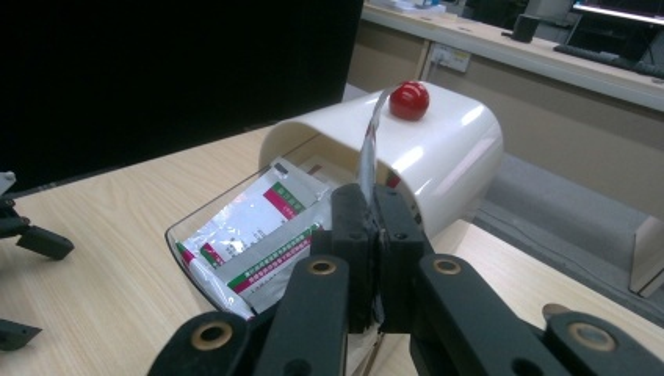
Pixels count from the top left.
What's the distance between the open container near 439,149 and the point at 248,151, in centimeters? approx 40.9 cm
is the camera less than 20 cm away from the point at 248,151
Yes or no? No.
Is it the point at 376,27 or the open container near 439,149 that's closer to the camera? The open container near 439,149 is closest.
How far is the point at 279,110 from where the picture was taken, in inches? It's 47.1 in away.
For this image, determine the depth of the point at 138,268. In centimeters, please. Somewhere near 34.3 cm.
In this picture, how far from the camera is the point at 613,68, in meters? It's 1.261 m away.
